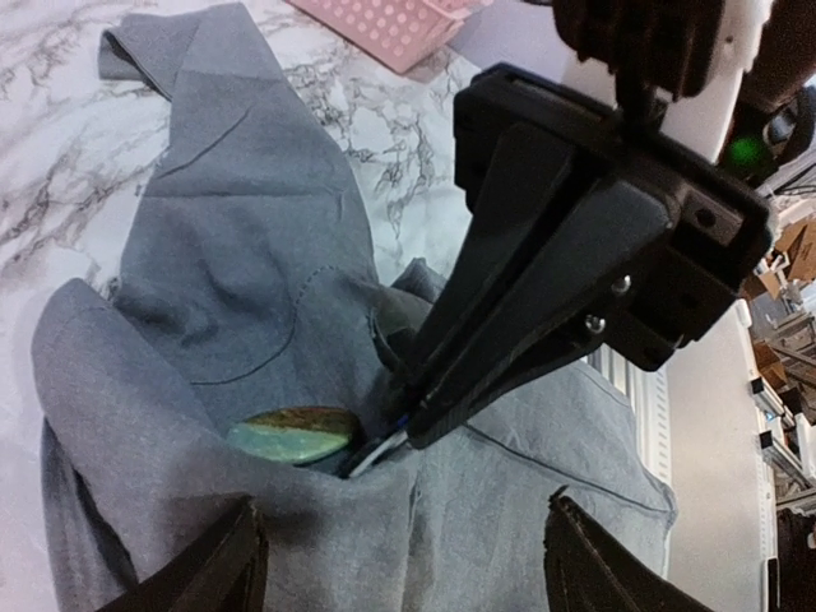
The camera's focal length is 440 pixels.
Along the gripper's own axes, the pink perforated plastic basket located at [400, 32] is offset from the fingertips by 0.5 cm left, 16.5 cm up and 37.0 cm forward.
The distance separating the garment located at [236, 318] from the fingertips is 14.6 cm.
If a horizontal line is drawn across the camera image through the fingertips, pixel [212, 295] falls above it.
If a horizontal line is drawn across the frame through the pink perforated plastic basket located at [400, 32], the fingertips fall below it.
